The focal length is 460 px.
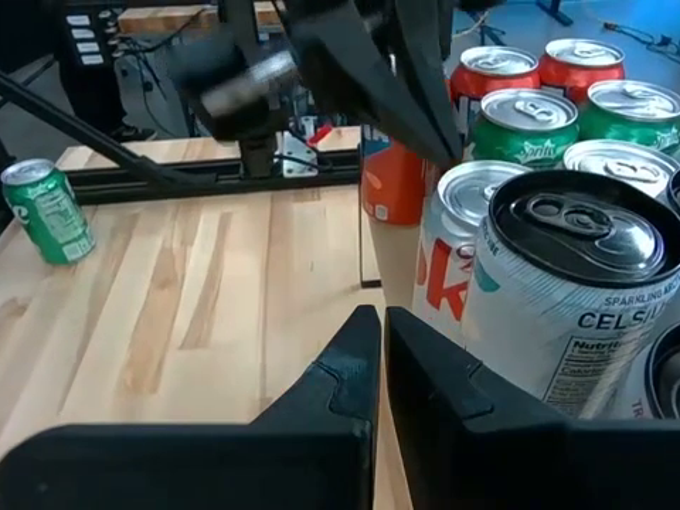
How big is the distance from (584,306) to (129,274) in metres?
0.553

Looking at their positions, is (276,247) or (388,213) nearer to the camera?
(388,213)

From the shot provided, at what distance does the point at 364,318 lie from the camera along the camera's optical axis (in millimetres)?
98

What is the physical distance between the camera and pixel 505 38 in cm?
344.0

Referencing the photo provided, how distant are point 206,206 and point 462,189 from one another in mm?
527

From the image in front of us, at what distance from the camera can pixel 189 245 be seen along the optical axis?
23.80 inches

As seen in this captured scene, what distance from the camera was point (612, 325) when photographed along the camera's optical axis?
4.69 inches

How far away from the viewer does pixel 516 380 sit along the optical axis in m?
0.145

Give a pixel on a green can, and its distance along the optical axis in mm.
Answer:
(48, 211), 526 mm

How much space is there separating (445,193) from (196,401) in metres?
0.334

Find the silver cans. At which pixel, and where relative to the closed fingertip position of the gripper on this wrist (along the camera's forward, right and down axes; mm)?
(575, 303), offset (8, 49, -5)

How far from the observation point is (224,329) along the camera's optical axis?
49.6 cm

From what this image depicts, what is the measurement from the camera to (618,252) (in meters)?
0.123

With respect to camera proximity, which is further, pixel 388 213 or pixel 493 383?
pixel 388 213

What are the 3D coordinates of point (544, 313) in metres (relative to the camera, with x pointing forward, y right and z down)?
(0.123, 0.055, 0.016)

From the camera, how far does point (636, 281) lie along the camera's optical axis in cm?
11.5

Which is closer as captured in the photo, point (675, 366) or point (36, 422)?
point (675, 366)

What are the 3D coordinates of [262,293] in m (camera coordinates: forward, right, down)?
(0.533, -0.089, 0.045)

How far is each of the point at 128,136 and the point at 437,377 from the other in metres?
2.778
